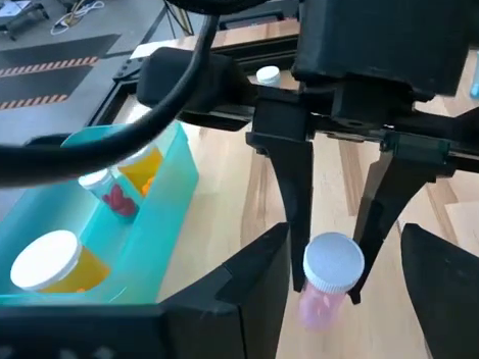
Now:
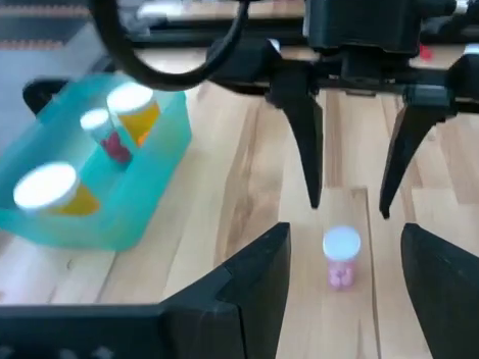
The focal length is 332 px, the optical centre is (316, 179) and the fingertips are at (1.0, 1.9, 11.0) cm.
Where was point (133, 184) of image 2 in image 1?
[142, 237]
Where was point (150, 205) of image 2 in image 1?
[163, 262]
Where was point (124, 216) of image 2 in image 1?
[134, 280]
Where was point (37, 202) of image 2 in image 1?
[37, 280]
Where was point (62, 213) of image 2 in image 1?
[66, 288]
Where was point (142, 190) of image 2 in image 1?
[152, 243]
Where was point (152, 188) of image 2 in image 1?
[163, 240]
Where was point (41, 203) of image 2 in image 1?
[41, 280]
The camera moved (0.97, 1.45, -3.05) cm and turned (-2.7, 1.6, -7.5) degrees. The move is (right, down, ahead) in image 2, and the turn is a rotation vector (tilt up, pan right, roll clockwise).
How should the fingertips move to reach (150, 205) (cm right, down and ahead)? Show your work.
In image 1: (163, 262)
Lens distortion: small
With the camera's turn undone = (163, 262) rotated by (2.7, -1.6, 7.5) degrees = (145, 225)
Disparity in y = 225 - 205 = 20 px
Pixels from centre = 225 - 179 = 46 px
Depth = (focal length × move down - pixels from centre × move ahead) / disparity = (332 × 1.45 - 46 × (-3.05)) / 20 = (481.4 - (-140.3)) / 20 = 621.7 / 20 = 31.1 cm
Right of the camera ≈ -15.7 cm
Down from the camera ≈ 2.5 cm
From the fingertips = (right, down, depth) - fingertips = (-15.7, 2.5, 31.1) - (1.0, 1.9, 11.0) = (-16.7, 0.6, 20.1) cm
Between the fingers? no
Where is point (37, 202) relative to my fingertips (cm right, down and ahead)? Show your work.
In image 1: (37, 280)
Lens distortion: small
With the camera's turn undone = (37, 280) rotated by (2.7, -1.6, 7.5) degrees = (14, 227)
Disparity in y = 227 - 202 = 25 px
Pixels from centre = 227 - 179 = 48 px
Depth = (focal length × move down - pixels from centre × move ahead) / disparity = (332 × 1.45 - 48 × (-3.05)) / 25 = (481.4 - (-146.4)) / 25 = 627.8 / 25 = 25.1 cm
Right of the camera ≈ -21.4 cm
Down from the camera ≈ 1.8 cm
From the fingertips = (right, down, depth) - fingertips = (-21.4, 1.8, 25.1) - (1.0, 1.9, 11.0) = (-22.4, -0.1, 14.1) cm
Between the fingers? no
